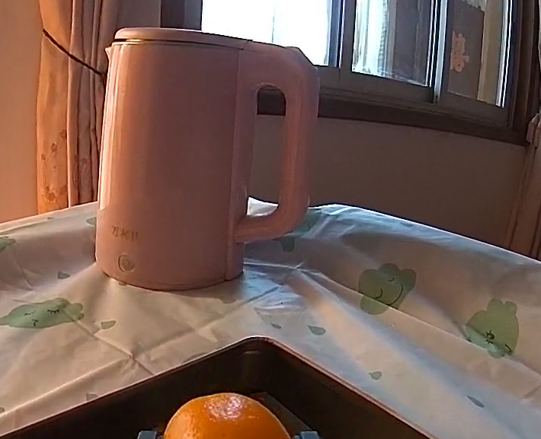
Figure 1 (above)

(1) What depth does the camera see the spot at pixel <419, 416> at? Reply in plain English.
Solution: The estimated depth of the spot at pixel <419, 416> from the camera is 0.8 feet.
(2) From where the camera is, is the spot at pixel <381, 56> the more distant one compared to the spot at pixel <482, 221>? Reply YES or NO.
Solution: NO
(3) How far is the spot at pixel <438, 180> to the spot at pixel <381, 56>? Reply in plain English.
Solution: A straight line from the spot at pixel <438, 180> to the spot at pixel <381, 56> would be 1.7 feet long.
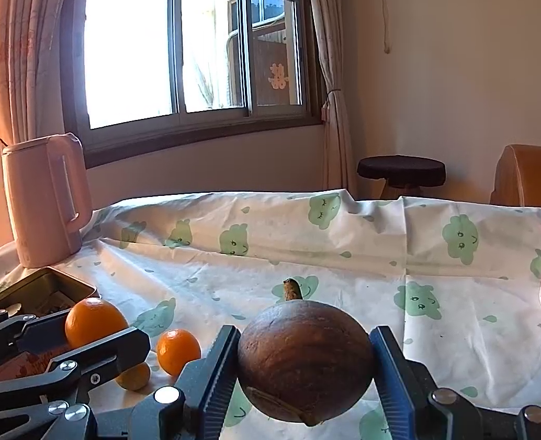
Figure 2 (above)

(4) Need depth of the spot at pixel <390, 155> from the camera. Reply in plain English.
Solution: Looking through the camera, the spot at pixel <390, 155> is about 7.9 feet away.
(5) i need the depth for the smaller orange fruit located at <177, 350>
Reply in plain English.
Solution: The distance between the camera and the smaller orange fruit located at <177, 350> comes out to 0.7 feet.
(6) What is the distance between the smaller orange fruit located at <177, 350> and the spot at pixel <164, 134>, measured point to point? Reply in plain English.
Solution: The Euclidean distance from the smaller orange fruit located at <177, 350> to the spot at pixel <164, 134> measures 4.6 feet.
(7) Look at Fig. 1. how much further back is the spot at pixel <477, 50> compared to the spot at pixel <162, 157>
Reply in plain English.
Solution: Measured from the camera, the spot at pixel <477, 50> sits behind the spot at pixel <162, 157> by 5.1 feet.
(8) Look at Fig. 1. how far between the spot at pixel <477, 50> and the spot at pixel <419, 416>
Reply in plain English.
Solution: As the crow flies, the spot at pixel <477, 50> to the spot at pixel <419, 416> is 6.8 feet.
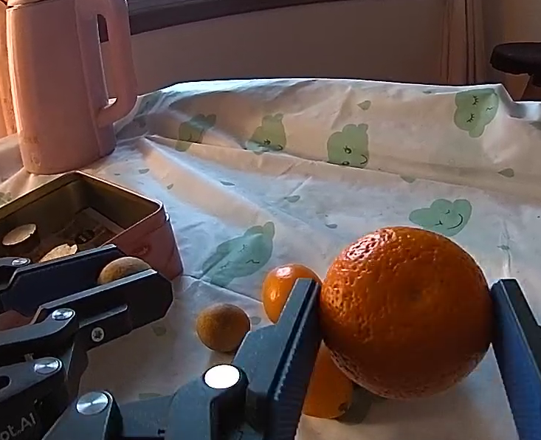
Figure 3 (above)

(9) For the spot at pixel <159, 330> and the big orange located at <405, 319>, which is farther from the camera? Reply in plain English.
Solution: As for the spot at pixel <159, 330> and the big orange located at <405, 319>, the farther away is the spot at pixel <159, 330>.
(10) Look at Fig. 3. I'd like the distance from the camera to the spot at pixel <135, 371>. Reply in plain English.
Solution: The camera is separated from the spot at pixel <135, 371> by 0.8 feet.
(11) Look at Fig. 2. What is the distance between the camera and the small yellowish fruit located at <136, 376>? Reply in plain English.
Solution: The photo places the small yellowish fruit located at <136, 376> at a depth of 0.7 feet.
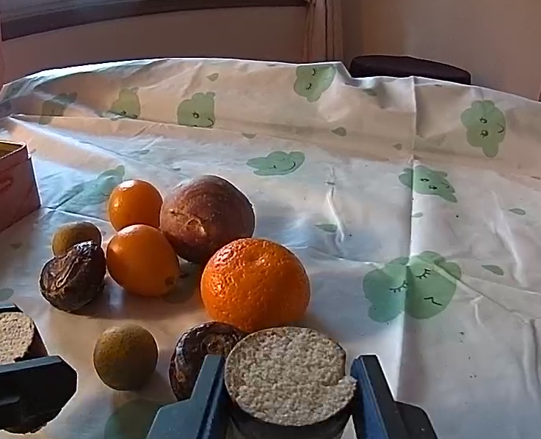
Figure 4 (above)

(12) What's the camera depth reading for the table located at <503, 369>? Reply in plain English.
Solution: From the viewpoint of this photo, the table located at <503, 369> is 0.6 feet away.
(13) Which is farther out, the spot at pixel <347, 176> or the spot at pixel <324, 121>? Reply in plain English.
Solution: Depth comparison of the spot at pixel <347, 176> and the spot at pixel <324, 121>: the farther is the spot at pixel <324, 121>.
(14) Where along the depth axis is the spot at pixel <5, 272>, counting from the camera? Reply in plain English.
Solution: The photo places the spot at pixel <5, 272> at a depth of 0.8 feet.
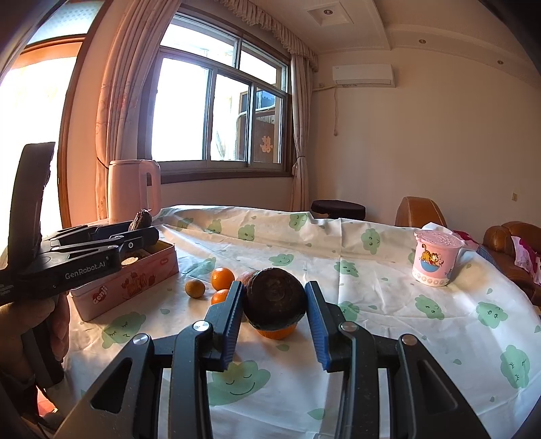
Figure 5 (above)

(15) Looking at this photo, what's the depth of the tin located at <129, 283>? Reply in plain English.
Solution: The depth of the tin located at <129, 283> is 0.8 feet.
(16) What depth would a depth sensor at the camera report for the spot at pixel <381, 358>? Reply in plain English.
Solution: Along the camera's viewing axis, the spot at pixel <381, 358> is 0.2 feet out.
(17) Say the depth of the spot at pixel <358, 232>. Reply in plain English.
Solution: The camera sees the spot at pixel <358, 232> at a depth of 1.4 feet.
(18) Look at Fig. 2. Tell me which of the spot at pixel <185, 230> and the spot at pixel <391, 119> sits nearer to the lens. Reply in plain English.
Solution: Of the spot at pixel <185, 230> and the spot at pixel <391, 119>, the lower depth value goes to the spot at pixel <185, 230>.
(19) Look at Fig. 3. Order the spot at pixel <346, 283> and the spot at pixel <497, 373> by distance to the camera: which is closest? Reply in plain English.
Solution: Comparing the spot at pixel <346, 283> with the spot at pixel <497, 373>, the nearer to the camera is the spot at pixel <346, 283>.
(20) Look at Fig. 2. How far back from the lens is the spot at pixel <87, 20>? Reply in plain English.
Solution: The spot at pixel <87, 20> lies at roughly 3.5 feet from the camera.
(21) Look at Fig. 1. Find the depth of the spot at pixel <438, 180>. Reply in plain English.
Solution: By my estimate, the spot at pixel <438, 180> is 5.7 feet from the camera.
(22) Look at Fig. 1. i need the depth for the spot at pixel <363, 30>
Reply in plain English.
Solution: Relative to the camera, the spot at pixel <363, 30> sits at a depth of 5.0 feet.
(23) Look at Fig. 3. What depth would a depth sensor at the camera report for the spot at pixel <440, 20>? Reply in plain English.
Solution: Along the camera's viewing axis, the spot at pixel <440, 20> is 6.8 feet out.
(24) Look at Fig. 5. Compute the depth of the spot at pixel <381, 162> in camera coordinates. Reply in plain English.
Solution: The spot at pixel <381, 162> lies at roughly 6.9 feet from the camera.
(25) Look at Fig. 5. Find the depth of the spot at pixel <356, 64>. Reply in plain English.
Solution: The z-distance from the camera to the spot at pixel <356, 64> is 5.9 feet.
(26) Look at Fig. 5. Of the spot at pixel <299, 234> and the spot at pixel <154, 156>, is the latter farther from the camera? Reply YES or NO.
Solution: YES
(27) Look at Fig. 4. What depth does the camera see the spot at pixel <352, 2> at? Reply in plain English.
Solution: From where the picture was taken, the spot at pixel <352, 2> is about 7.8 feet away.
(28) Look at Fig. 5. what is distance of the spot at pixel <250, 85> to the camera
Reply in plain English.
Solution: By my estimate, the spot at pixel <250, 85> is 5.6 feet from the camera.
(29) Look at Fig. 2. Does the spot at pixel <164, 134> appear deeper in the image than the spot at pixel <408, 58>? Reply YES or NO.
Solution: NO
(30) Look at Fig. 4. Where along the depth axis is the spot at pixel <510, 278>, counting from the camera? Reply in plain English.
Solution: In camera coordinates, the spot at pixel <510, 278> has a depth of 0.7 feet.
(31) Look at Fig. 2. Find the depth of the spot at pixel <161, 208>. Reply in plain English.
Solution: The range from the camera to the spot at pixel <161, 208> is 1.6 feet.
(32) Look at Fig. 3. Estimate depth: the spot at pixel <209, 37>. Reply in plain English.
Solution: The range from the camera to the spot at pixel <209, 37> is 4.5 feet.
